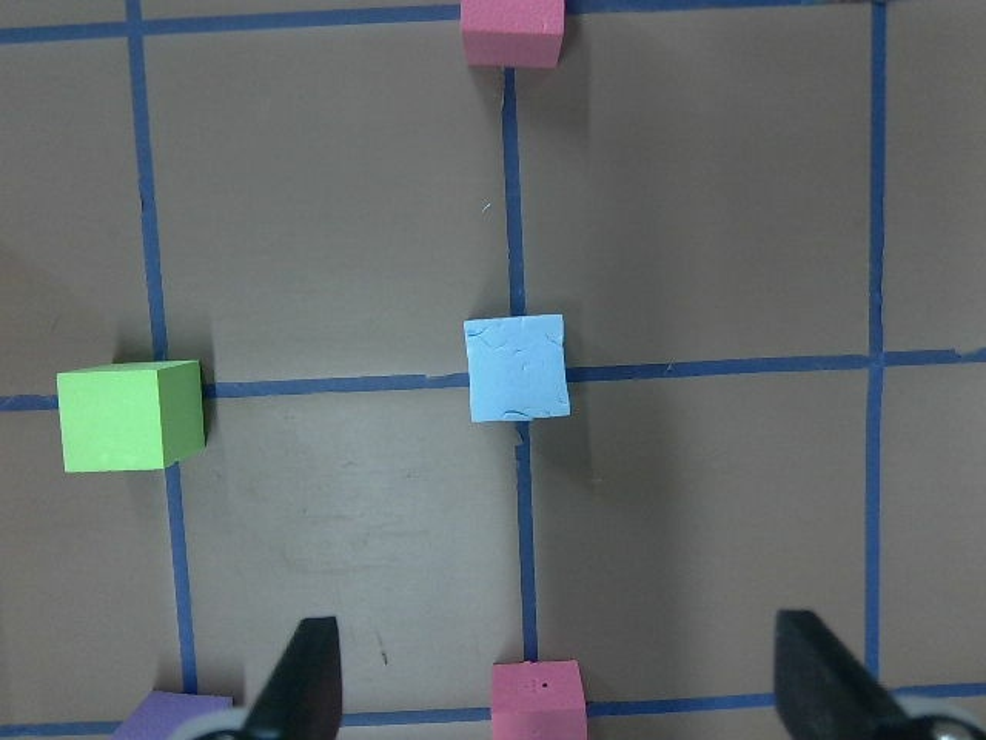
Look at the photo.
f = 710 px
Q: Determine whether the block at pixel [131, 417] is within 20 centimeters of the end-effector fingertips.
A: No.
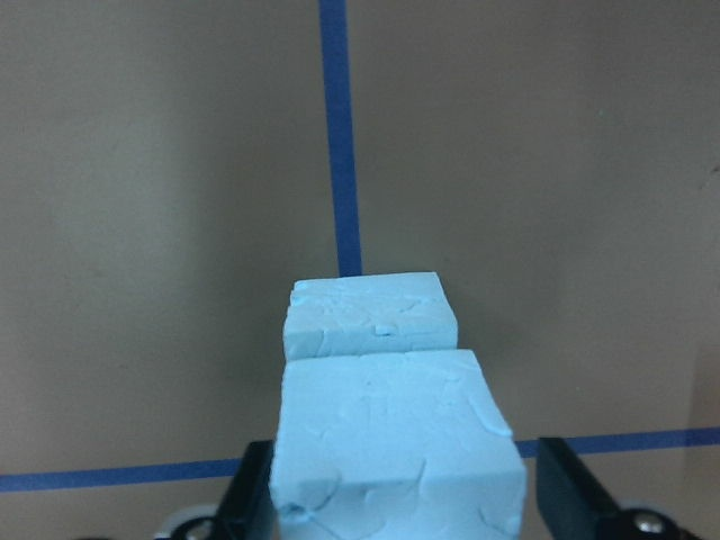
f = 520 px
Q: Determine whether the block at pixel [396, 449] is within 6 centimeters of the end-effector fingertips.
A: Yes.
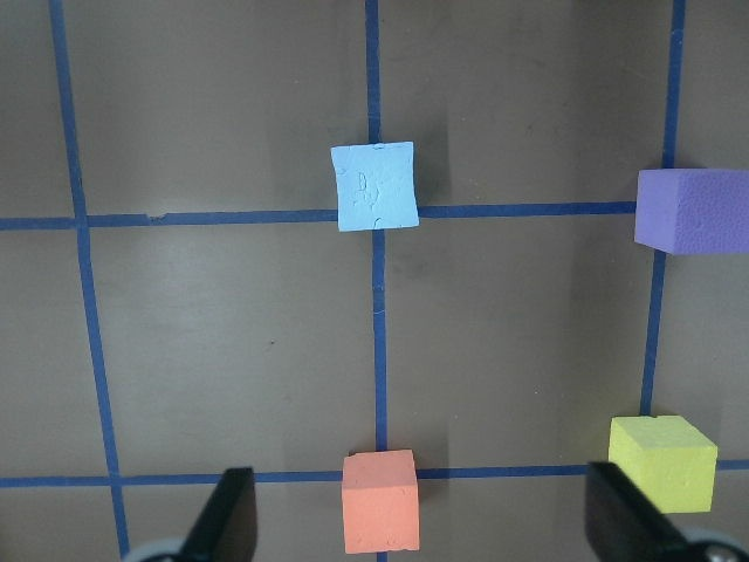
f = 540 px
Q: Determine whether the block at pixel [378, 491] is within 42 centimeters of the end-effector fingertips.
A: Yes.
